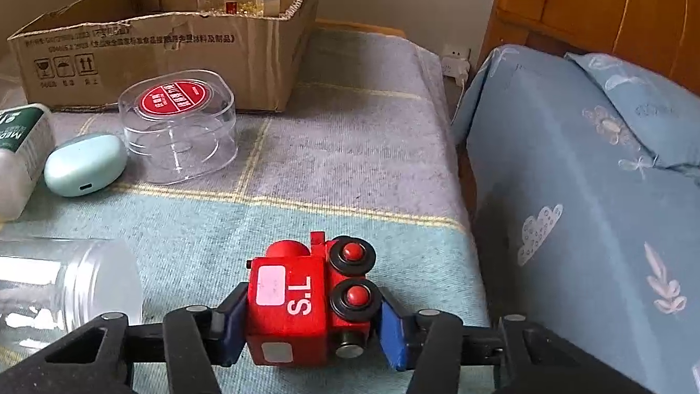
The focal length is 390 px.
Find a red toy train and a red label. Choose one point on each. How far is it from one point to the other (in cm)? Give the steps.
Red toy train: pixel (311, 303), depth ~ 12.1 cm
Red label: pixel (172, 98), depth ~ 22.7 cm
Gap in the image plane ~ 13.1 cm
Depth gap = 22.7 - 12.1 = 10.6 cm
Total distance = sqrt(gap in the image plane**2 + depth gap**2) = sqrt(13.1**2 + 10.6**2) = 16.9 cm
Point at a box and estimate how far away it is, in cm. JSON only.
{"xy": [140, 27], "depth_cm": 23.5}
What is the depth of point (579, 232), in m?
0.43
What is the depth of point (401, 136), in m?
0.28
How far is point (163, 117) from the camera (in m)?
0.21
